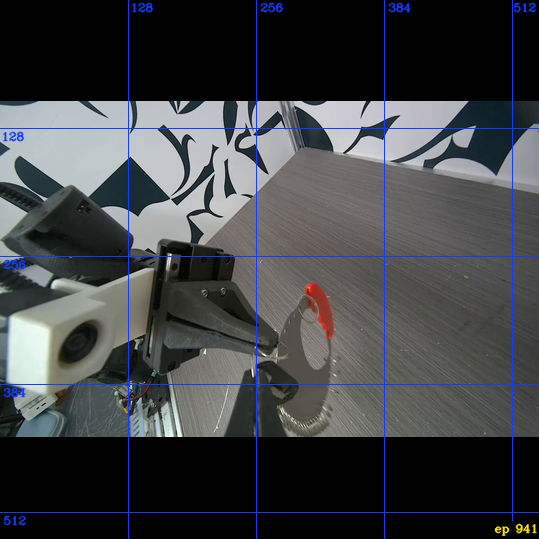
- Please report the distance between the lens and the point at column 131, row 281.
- Along the camera's viewing axis, the point at column 131, row 281 is 5.1 inches out.
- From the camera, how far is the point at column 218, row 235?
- The point at column 218, row 235 sits 25.5 inches from the camera.
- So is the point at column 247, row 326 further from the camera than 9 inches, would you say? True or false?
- False.
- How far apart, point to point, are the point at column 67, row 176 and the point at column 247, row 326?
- From the point at column 67, row 176 to the point at column 247, row 326 it is 24.3 inches.
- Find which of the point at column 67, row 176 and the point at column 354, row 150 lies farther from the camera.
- Between the point at column 354, row 150 and the point at column 67, row 176, the one that lies farther from the camera is the point at column 354, row 150.
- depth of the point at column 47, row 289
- The point at column 47, row 289 is at a depth of 3.7 inches.
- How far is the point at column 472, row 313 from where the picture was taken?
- The point at column 472, row 313 appears at a camera distance of 10.2 inches.
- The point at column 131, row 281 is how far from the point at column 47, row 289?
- distance from the point at column 47, row 289 to the point at column 131, row 281 is roughly 1.6 inches
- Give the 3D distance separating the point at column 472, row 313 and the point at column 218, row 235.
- The segment joining the point at column 472, row 313 and the point at column 218, row 235 has a length of 23.7 inches.
